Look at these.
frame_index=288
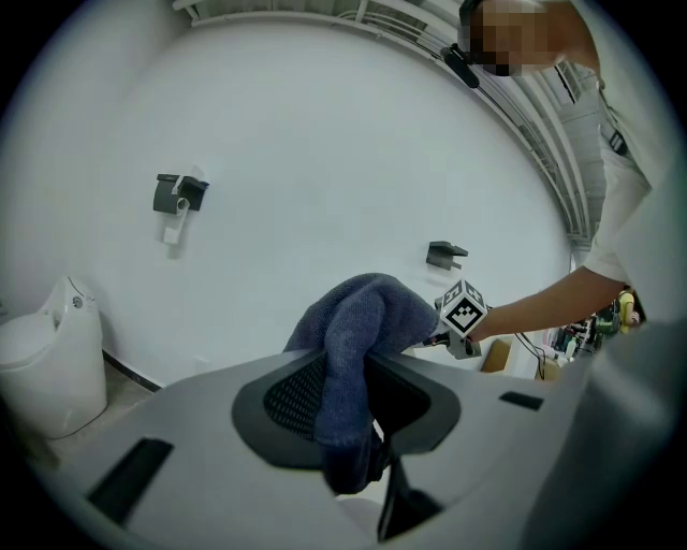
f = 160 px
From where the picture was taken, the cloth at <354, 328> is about 4.0 inches away.
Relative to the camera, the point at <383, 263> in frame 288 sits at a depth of 25.0 inches.
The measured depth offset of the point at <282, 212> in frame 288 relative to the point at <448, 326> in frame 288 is 11.3 inches.
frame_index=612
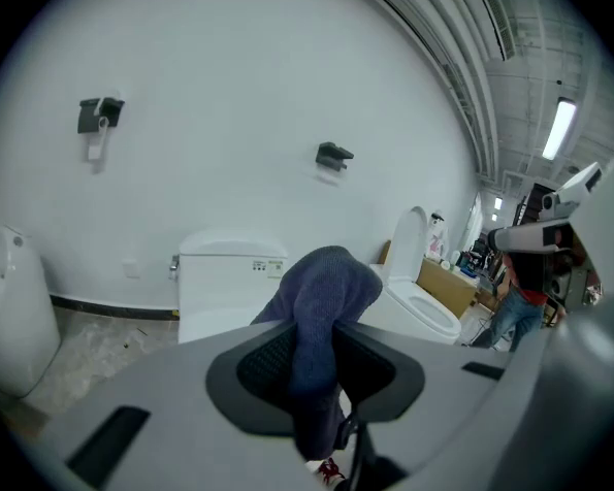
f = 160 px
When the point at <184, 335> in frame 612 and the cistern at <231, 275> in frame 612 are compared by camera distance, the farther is the cistern at <231, 275> in frame 612.
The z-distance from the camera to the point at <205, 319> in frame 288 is 20.0 inches.
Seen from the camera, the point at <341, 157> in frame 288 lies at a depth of 21.8 inches.
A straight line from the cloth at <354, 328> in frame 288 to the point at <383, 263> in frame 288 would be 22.1 inches long.
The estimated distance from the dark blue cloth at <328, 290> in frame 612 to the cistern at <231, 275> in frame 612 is 18.5 inches.
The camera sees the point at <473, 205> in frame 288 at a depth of 28.6 inches.
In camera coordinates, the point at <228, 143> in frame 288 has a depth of 17.7 inches.
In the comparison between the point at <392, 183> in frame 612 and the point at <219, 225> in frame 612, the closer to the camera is the point at <219, 225> in frame 612.
